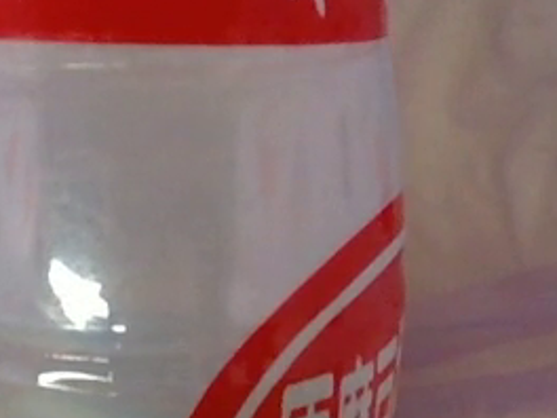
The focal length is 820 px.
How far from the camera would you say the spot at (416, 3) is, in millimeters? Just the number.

191

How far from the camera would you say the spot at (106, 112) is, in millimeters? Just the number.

60

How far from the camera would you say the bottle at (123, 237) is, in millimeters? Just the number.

61

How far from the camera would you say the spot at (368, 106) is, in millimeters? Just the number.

71

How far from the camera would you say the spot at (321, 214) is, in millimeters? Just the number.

67

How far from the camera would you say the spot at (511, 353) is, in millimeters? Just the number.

199

